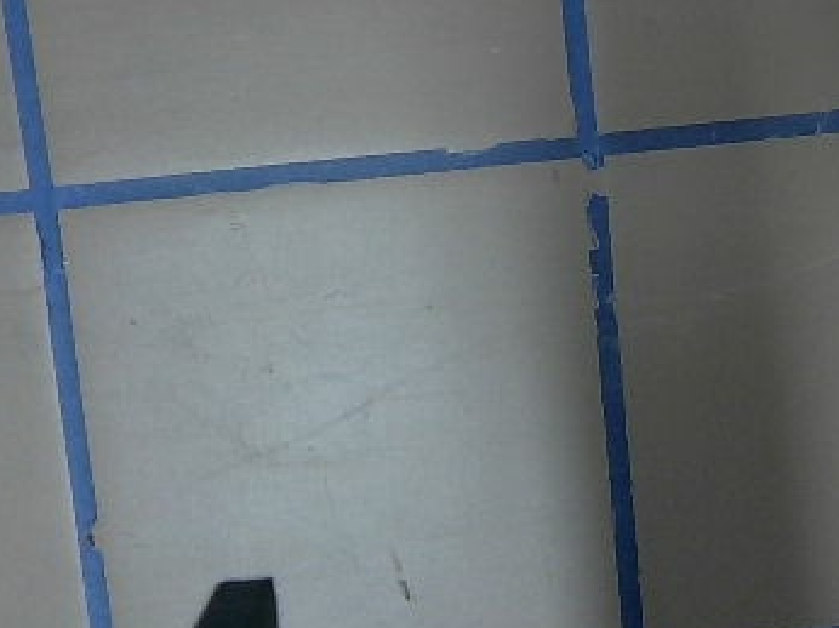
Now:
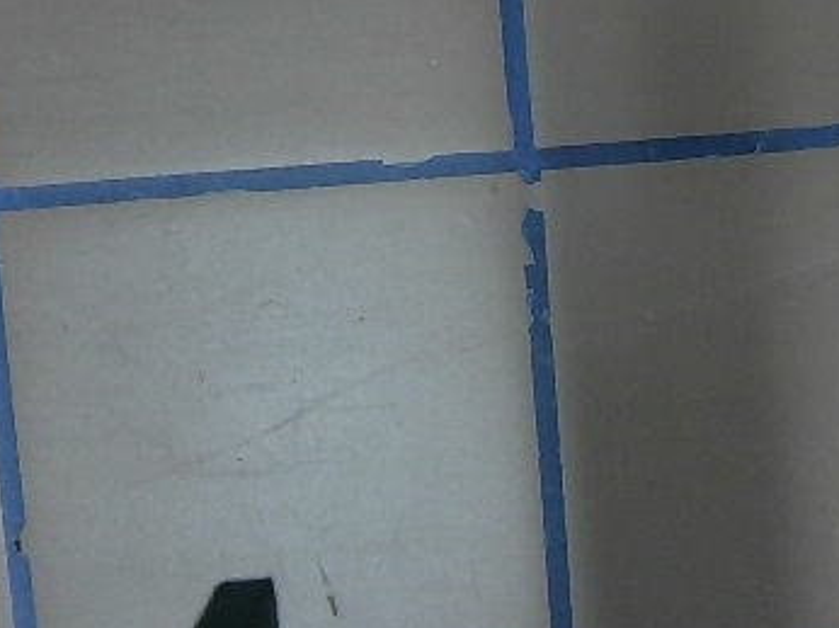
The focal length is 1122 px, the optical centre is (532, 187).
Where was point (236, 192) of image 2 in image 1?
[301, 184]
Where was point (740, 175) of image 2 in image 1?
[801, 156]
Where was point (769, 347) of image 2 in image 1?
[831, 326]
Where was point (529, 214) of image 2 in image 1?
[593, 199]
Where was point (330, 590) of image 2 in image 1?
[402, 575]
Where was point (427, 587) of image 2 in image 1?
[498, 570]
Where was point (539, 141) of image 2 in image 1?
[601, 127]
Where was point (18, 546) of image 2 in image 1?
[90, 541]
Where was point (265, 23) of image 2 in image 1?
[326, 14]
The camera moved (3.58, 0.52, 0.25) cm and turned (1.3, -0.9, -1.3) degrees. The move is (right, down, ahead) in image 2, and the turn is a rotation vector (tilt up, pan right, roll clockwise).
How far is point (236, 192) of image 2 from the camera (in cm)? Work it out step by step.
In image 1: (301, 184)
Lens distortion: small
Without the rotation = (301, 184) rotated by (-1.3, 0.9, 1.3) degrees = (319, 204)
Shift in x = 319 - 236 = 83 px
Pixels from centre = 319 - 532 = -213 px
Depth = (focal length · move right - pixels from centre · move ahead) / shift = (1122 · 3.58 - (-213) · 0.25) / 83 = (4016.76 - (-53.25)) / 83 = 4070.01 / 83 = 49.0 cm
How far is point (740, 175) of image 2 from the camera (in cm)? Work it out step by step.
In image 1: (801, 156)
Lens distortion: small
Without the rotation = (801, 156) rotated by (-1.3, 0.9, 1.3) degrees = (820, 188)
Shift in x = 820 - 740 = 80 px
Pixels from centre = 820 - 532 = 288 px
Depth = (focal length · move right - pixels from centre · move ahead) / shift = (1122 · 3.58 - 288 · 0.25) / 80 = (4016.76 - 72) / 80 = 3944.76 / 80 = 49.3 cm
